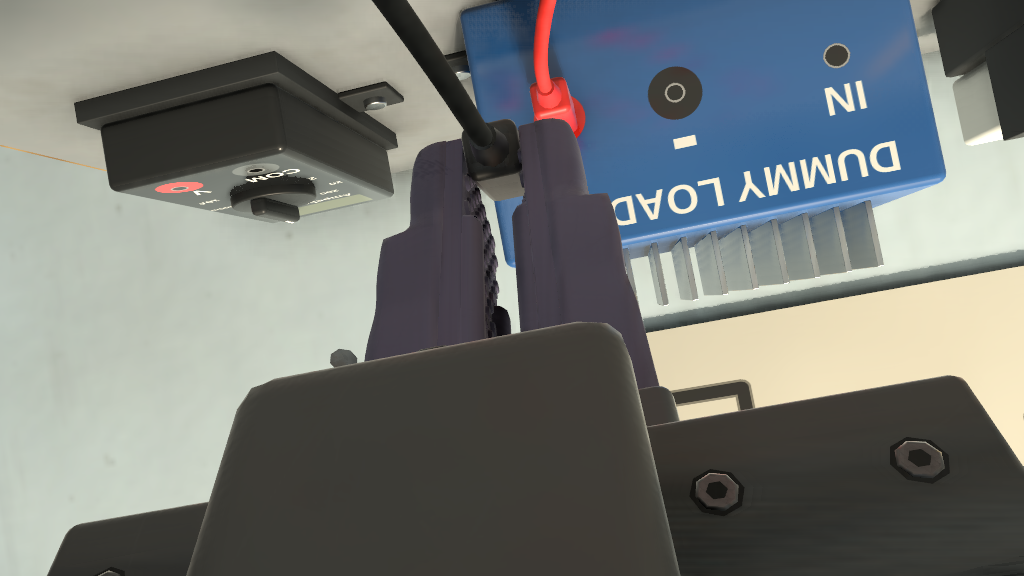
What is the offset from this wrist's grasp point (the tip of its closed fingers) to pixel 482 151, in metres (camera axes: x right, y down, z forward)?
(-0.004, -0.003, -0.024)

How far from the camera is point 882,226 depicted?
436 mm

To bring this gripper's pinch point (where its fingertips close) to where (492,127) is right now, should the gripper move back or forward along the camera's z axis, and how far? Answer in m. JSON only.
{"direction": "back", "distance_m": 0.025}

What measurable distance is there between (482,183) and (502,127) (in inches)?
0.46

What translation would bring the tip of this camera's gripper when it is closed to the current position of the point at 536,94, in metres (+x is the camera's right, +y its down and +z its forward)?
(0.009, -0.035, 0.059)

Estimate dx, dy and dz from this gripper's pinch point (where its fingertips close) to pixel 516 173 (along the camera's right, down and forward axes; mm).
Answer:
(2, -1, -13)

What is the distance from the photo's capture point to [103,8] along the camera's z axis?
20.9 centimetres

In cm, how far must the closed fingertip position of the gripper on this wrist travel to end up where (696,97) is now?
10.9

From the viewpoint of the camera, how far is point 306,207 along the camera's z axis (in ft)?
1.201

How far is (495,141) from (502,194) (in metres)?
0.031

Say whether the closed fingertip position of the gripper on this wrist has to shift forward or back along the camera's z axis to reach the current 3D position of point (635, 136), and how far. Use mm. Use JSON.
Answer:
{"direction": "forward", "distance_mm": 84}

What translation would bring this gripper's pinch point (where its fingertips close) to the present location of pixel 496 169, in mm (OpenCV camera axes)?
(-2, -1, -15)

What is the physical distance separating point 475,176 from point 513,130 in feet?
0.038

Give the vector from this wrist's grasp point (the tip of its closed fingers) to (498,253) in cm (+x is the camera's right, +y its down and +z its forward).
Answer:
(-0.7, -0.1, 31.7)

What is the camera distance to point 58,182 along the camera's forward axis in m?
0.527

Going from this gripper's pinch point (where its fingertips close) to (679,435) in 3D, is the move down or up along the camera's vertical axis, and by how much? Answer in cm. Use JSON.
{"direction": "down", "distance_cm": 3.6}

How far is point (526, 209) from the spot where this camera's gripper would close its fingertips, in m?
0.033

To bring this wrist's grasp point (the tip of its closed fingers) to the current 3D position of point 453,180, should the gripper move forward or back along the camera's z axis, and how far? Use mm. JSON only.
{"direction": "back", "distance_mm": 20}

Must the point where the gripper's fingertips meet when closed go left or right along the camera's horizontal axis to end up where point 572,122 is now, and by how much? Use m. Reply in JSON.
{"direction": "right", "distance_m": 0.020}

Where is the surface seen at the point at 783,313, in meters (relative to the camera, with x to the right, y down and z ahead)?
(0.161, 0.015, 0.439)
